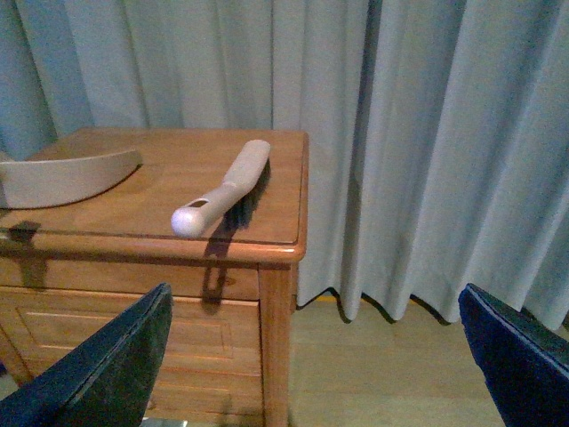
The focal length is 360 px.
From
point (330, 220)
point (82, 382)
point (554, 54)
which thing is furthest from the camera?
point (330, 220)

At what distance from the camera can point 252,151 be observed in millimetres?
465

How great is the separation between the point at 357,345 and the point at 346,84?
658 mm

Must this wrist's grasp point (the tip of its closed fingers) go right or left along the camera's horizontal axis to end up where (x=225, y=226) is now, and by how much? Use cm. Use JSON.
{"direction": "left", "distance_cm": 7.9}

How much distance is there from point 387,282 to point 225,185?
2.482 ft

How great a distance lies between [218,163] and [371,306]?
700 millimetres

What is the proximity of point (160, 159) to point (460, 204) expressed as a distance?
2.221 ft

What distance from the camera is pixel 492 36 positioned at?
2.087 ft

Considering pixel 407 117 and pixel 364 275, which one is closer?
pixel 407 117

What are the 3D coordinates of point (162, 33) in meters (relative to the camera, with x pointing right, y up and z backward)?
(-0.241, 0.363, -0.691)

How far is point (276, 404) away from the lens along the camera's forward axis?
0.57m

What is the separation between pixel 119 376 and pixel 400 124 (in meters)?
0.76

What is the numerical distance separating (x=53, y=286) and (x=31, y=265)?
0.04 metres

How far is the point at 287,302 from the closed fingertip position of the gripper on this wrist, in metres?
0.35

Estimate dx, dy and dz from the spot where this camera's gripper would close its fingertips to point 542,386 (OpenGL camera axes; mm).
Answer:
(45, -12, 28)

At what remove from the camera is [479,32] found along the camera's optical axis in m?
0.62

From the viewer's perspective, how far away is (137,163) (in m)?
0.58

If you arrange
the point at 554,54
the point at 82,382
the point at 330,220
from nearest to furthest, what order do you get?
1. the point at 82,382
2. the point at 554,54
3. the point at 330,220

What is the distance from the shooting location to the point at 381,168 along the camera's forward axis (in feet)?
2.61

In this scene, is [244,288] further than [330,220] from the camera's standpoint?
No

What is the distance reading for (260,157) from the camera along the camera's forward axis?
0.46 metres

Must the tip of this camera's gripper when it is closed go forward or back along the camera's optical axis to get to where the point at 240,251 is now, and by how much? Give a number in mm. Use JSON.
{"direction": "forward", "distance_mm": 299}

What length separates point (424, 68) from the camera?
683 mm

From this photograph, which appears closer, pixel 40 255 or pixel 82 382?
pixel 82 382

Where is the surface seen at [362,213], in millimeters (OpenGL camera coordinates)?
(180, 11, -822)

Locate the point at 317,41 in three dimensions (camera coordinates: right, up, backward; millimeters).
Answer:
(64, 340, -678)

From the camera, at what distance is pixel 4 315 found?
0.50 m
